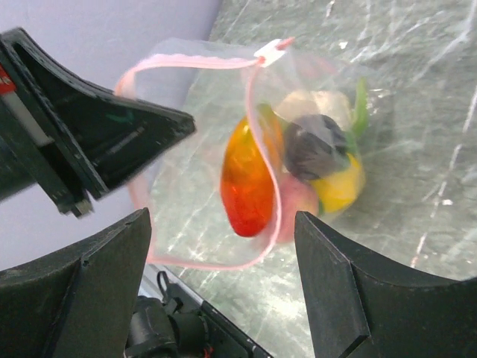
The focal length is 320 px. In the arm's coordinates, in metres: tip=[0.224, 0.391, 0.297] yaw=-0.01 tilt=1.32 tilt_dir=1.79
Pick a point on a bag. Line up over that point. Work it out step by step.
Bag: pixel (206, 206)
Spot straight below the gripper: (406, 264)
Gap right in the image ≈ -0.300 m
Gap up in the image ≈ 0.117 m
Image right, in the arm's axes = (cos(yaw), sin(yaw)) = (cos(-0.01), sin(-0.01)) = (1.000, -0.010)
Image up, in the arm's axes = (-sin(yaw), cos(yaw)) = (0.010, 1.000)
Move = gap right * image right + gap up * image up = -0.300 * (1.000, -0.010) + 0.117 * (0.010, 1.000) = (-0.299, 0.120) m
New position = tip + move = (0.224, 0.391) + (-0.299, 0.120) = (-0.075, 0.511) m
Distance to move = sqrt((-0.299)^2 + 0.120^2) = 0.322 m
Lined up before moving (within 0.02 m)? 0.322 >= 0.02, so no
